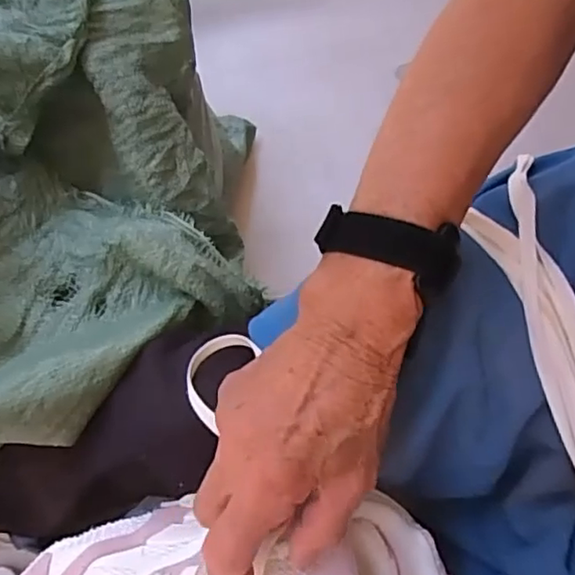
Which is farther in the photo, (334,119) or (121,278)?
(334,119)

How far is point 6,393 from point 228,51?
0.671 meters

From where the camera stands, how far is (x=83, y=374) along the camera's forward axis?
0.377 m

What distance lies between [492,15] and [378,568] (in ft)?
0.949

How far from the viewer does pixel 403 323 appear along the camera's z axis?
274 millimetres

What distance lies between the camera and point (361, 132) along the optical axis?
0.940 metres

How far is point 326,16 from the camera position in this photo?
95.8cm

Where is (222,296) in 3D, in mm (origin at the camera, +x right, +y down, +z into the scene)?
(-54, 6, 470)

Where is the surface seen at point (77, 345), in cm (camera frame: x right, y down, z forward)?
(-14.7, 3.9, 40.3)

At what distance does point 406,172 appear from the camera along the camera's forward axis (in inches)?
10.67

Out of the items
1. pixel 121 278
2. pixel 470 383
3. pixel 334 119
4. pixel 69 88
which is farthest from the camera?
pixel 334 119

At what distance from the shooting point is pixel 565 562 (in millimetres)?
332

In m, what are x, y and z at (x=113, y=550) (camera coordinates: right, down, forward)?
(-0.095, 0.140, 0.327)

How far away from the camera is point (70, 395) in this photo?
368 mm

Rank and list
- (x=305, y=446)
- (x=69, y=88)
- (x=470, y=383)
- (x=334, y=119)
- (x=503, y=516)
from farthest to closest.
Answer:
1. (x=334, y=119)
2. (x=69, y=88)
3. (x=503, y=516)
4. (x=470, y=383)
5. (x=305, y=446)

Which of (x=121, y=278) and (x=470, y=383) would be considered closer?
(x=470, y=383)

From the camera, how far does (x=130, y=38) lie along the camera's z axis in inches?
19.66

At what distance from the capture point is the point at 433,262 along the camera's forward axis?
0.920 feet

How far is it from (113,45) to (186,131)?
0.096 m

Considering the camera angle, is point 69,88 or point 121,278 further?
point 69,88

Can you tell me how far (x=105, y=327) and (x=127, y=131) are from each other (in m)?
0.167

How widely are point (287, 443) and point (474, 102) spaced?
0.169 metres

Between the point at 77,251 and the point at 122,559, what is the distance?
0.784ft
